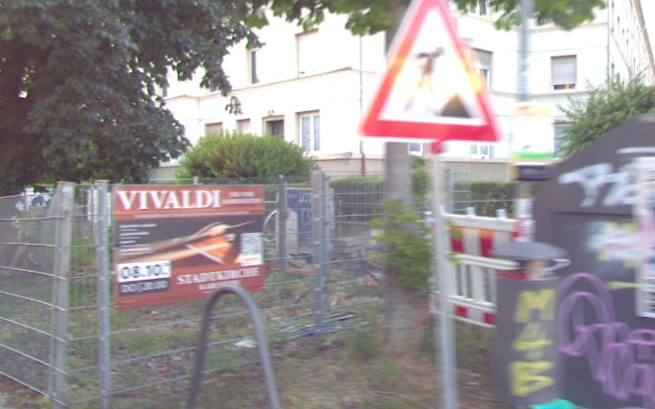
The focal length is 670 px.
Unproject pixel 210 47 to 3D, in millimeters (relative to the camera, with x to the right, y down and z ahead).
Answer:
(-1699, -2274, 10238)

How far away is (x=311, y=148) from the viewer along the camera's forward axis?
25840 mm

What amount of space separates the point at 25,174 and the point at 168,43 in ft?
9.90

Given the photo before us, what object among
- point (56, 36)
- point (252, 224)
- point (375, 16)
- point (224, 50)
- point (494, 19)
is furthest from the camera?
point (224, 50)

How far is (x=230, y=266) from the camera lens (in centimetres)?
532

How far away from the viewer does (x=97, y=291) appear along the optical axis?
9389mm

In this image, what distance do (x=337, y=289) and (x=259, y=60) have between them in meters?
21.5

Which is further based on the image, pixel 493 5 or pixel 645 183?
pixel 645 183

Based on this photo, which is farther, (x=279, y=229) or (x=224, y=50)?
(x=224, y=50)

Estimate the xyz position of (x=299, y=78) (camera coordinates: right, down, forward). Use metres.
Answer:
(-0.99, -4.80, 26.36)

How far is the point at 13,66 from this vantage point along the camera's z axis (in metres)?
10.9

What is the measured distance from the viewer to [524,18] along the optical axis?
9.71 feet

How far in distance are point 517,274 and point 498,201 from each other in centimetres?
321

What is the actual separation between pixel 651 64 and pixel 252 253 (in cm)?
7018

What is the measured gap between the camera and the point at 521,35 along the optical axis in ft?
10.6

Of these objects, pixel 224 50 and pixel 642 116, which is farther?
pixel 224 50

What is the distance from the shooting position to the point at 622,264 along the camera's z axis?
339 centimetres

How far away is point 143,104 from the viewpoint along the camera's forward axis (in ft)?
30.7

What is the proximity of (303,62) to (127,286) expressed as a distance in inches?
698

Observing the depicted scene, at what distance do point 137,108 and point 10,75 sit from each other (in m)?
3.00

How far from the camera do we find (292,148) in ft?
75.2

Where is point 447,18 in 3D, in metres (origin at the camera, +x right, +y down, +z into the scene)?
(0.53, -0.81, 2.89)

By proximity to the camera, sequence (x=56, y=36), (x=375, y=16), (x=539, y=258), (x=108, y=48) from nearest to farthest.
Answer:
(x=375, y=16) → (x=539, y=258) → (x=56, y=36) → (x=108, y=48)
